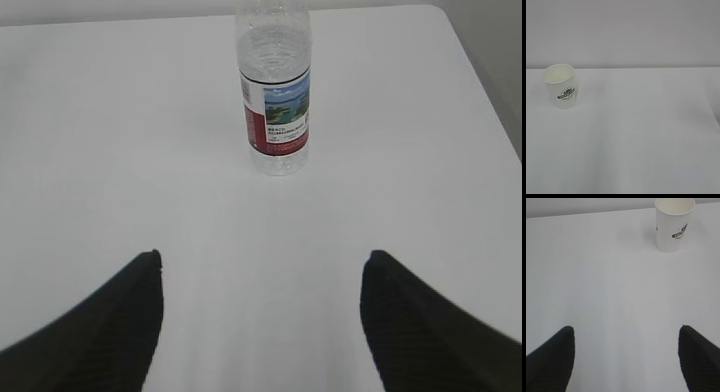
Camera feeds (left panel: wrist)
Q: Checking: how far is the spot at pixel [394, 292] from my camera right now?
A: Somewhere near 3.8in.
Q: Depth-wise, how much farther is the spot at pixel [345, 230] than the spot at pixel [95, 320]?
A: Depth difference is 11.7in.
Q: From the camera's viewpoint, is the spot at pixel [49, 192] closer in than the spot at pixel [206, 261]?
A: No.
